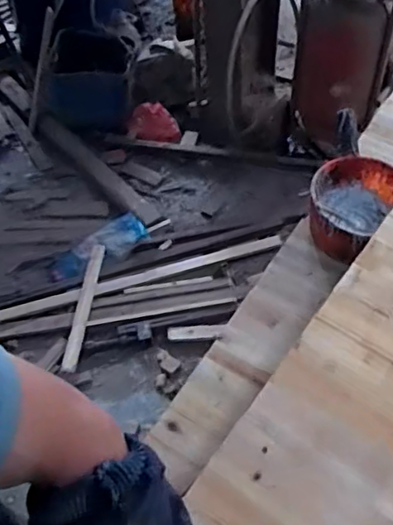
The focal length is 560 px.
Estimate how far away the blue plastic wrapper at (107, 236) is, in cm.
188.0
